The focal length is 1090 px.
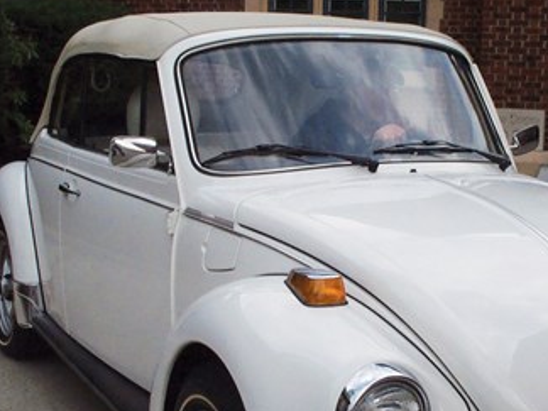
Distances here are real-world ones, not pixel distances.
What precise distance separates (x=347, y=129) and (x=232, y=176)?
502mm

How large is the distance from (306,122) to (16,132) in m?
9.12

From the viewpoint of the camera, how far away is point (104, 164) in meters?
4.65

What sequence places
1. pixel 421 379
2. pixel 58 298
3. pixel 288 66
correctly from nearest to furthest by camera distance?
pixel 421 379
pixel 288 66
pixel 58 298

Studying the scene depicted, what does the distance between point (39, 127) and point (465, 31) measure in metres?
9.21

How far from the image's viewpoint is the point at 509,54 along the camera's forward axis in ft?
43.0

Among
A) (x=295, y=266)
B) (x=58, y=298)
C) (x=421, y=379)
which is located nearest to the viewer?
(x=421, y=379)

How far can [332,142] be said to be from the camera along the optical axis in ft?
13.3

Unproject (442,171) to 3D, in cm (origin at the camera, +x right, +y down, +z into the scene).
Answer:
(64, -13, 409)

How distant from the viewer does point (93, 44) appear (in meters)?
5.07

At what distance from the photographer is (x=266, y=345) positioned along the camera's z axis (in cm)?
297

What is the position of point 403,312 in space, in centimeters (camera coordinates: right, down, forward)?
(36, 29, 299)

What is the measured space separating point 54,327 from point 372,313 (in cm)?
242

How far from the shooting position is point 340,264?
10.5 feet

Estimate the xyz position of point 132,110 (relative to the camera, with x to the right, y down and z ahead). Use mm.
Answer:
(-575, -386, 4531)

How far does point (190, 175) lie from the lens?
3.94m

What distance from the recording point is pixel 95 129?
4.94m

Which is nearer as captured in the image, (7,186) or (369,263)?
(369,263)

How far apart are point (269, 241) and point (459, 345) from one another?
32.0 inches

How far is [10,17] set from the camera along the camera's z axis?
12910 millimetres

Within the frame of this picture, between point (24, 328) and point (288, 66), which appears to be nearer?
point (288, 66)

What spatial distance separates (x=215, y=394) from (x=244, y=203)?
741 mm
